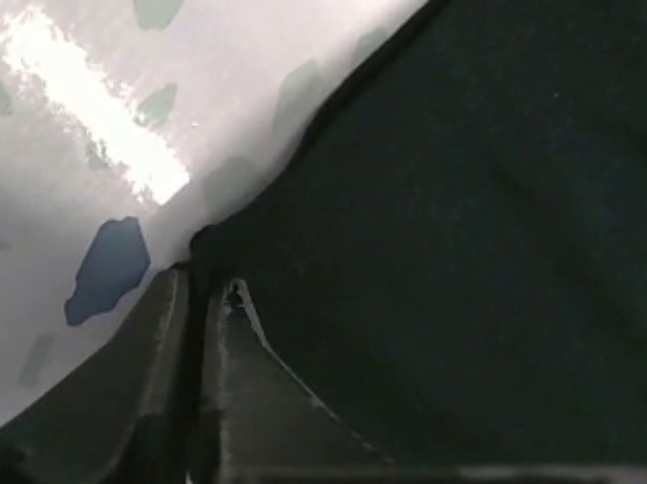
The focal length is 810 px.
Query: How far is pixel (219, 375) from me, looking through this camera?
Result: 3.8 in
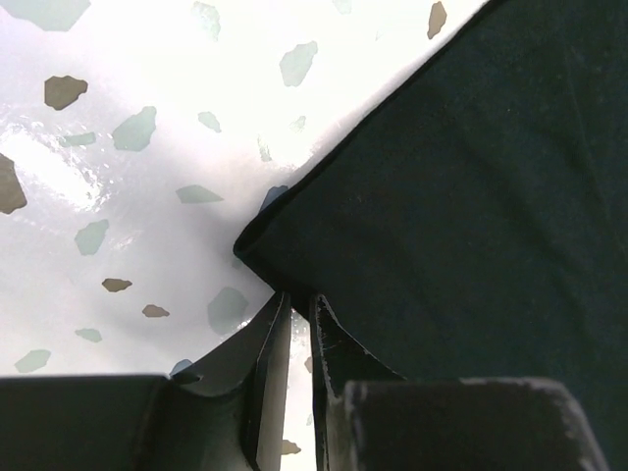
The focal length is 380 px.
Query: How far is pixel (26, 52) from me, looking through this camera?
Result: 4.2 in
